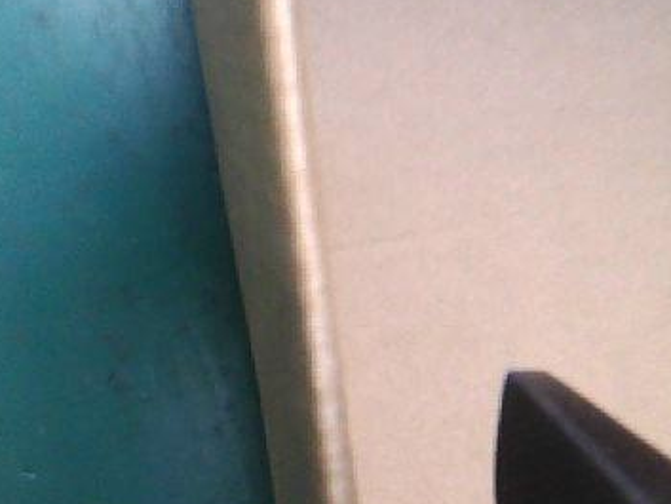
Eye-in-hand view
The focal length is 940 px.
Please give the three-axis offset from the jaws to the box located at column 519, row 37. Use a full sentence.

The three-part move needed to put the fingertips on the box is 6.2 cm to the right, 3.5 cm up and 9.6 cm forward.

